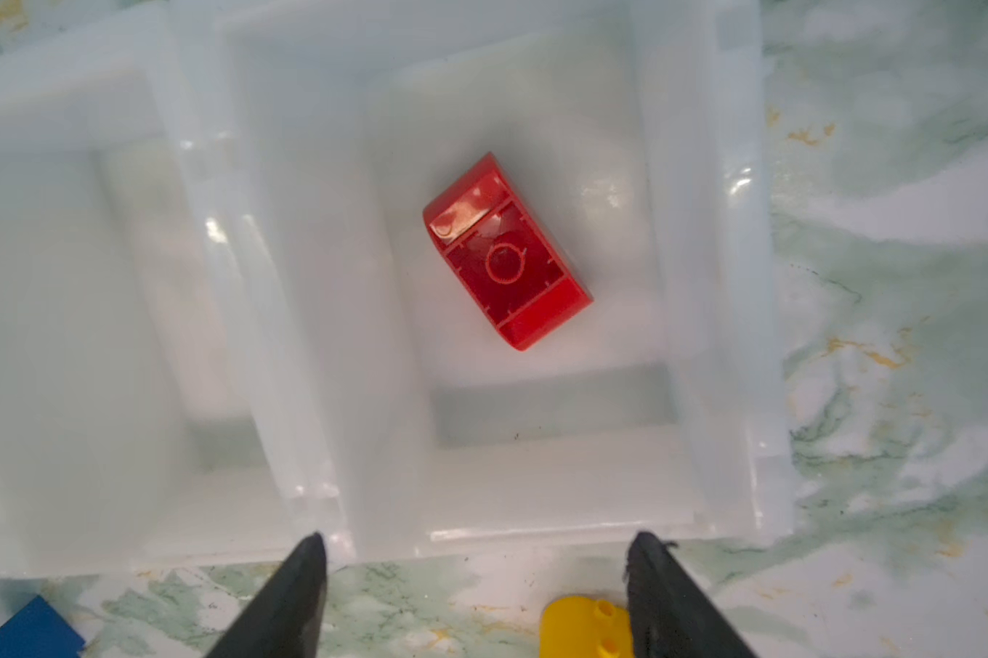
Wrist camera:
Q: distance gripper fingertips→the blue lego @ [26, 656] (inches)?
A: The fingertips are 13.1 inches from the blue lego @ [26, 656].
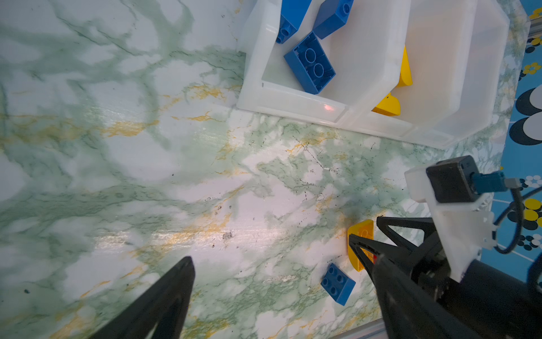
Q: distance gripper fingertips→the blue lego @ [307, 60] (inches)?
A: The fingertips are 6.8 inches from the blue lego @ [307, 60].
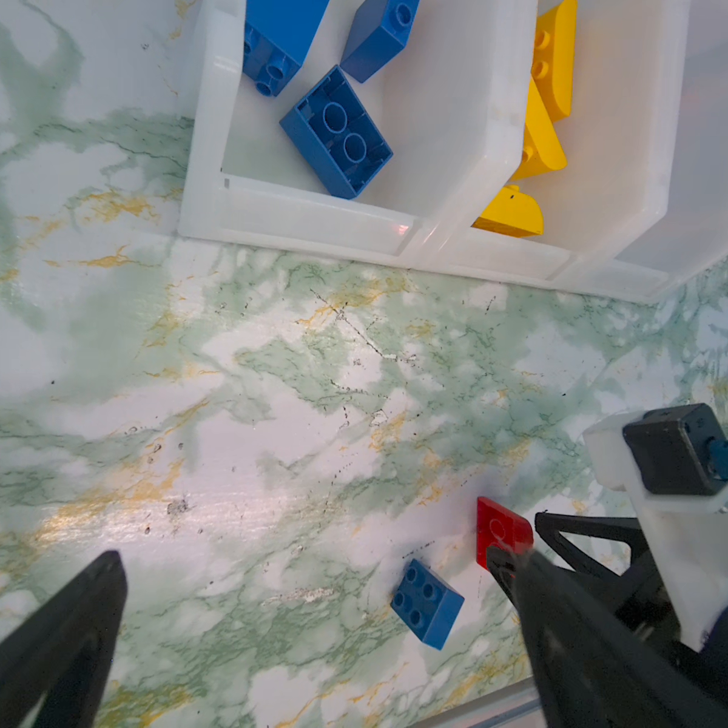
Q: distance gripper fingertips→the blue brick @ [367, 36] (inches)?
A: The fingertips are 8.2 inches from the blue brick @ [367, 36].
